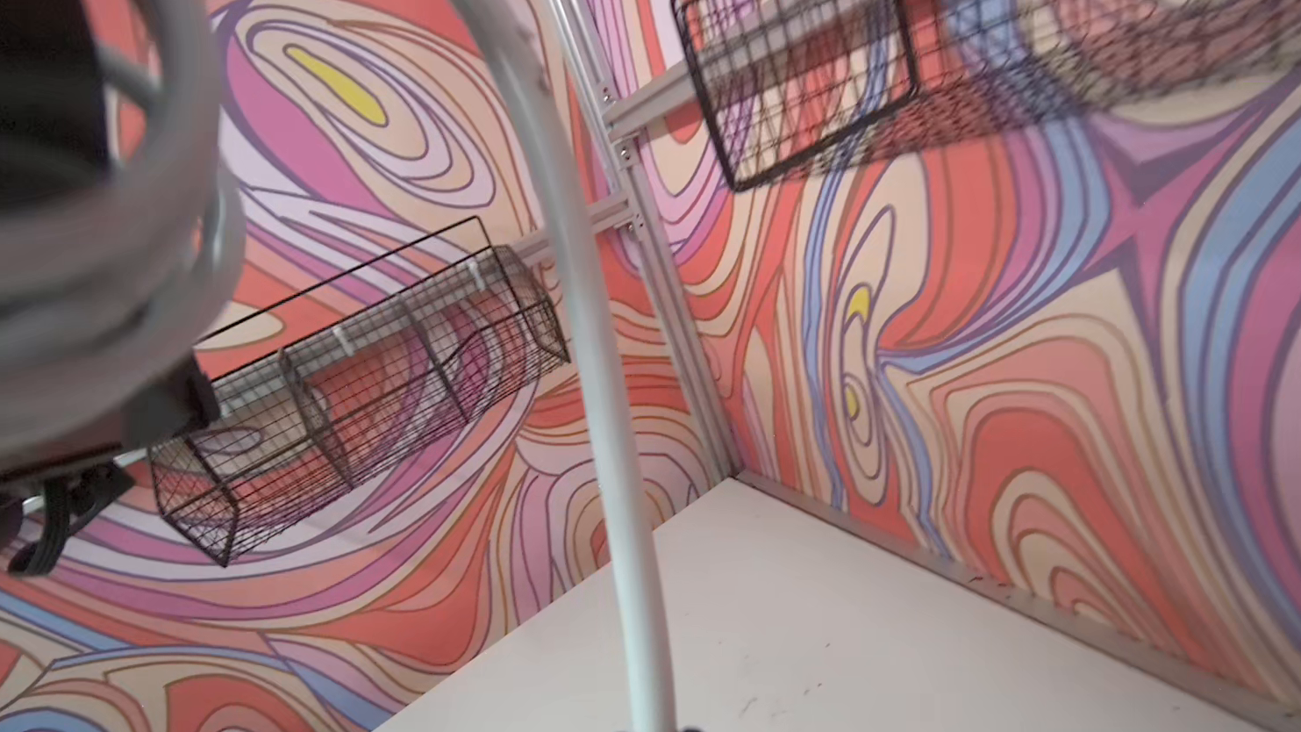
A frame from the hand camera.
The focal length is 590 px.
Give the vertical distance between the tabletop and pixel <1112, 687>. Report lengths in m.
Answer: 0.000
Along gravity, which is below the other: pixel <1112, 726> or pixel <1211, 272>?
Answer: pixel <1112, 726>
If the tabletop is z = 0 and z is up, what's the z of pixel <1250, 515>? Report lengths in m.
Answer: 0.097
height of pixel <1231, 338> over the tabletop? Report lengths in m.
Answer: 0.205
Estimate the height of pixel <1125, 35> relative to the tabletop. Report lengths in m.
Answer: 0.364
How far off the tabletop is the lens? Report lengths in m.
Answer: 0.401
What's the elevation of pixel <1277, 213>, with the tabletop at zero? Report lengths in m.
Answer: 0.268
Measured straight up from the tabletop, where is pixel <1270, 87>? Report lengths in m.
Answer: 0.325
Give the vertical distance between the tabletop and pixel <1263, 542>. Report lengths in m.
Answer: 0.083
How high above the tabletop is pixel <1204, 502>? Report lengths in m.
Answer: 0.099
